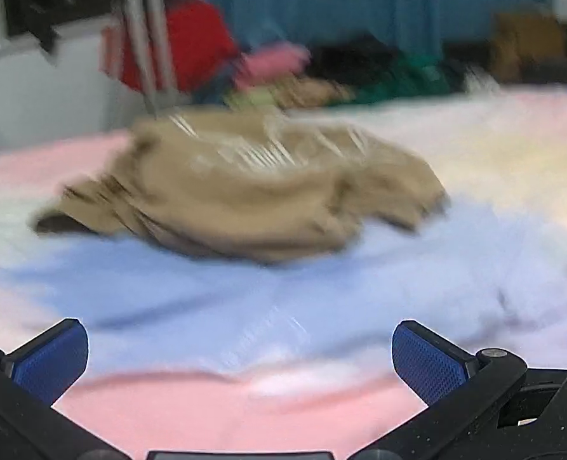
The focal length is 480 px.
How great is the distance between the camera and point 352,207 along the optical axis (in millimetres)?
412

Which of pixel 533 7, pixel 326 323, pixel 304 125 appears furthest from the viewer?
pixel 533 7

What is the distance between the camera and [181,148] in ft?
1.336

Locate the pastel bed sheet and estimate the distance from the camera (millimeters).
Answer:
(520, 226), 392 millimeters

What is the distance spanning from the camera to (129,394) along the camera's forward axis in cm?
24.3

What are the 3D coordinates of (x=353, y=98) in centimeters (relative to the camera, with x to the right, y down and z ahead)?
(20.4, -37.1, 130.2)

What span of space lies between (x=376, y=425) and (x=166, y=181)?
0.265 metres

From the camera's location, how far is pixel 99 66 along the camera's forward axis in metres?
1.549

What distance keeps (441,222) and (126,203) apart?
286 mm

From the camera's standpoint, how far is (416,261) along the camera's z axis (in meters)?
0.353

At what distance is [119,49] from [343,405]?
1192 mm

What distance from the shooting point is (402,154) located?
1.505 ft

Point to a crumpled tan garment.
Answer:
(235, 194)

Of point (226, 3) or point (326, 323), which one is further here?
point (226, 3)

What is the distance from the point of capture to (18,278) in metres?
0.362

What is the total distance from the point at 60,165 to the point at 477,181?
0.528m

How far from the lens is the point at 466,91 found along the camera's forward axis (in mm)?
1312

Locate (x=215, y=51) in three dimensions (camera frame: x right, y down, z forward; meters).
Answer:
(-0.192, -0.519, 1.299)

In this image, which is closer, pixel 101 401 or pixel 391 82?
pixel 101 401
